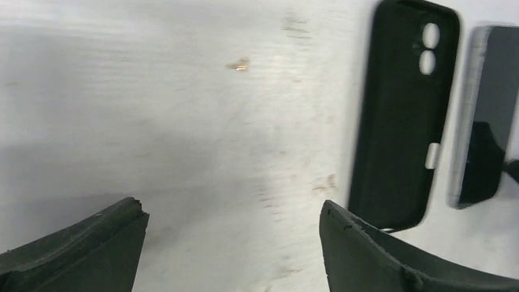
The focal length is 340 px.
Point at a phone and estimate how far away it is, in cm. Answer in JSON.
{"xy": [501, 42], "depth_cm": 26.1}
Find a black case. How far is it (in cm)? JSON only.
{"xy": [405, 95], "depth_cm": 22.4}
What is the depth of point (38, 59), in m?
0.127
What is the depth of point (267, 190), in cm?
19.1
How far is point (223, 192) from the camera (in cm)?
17.8
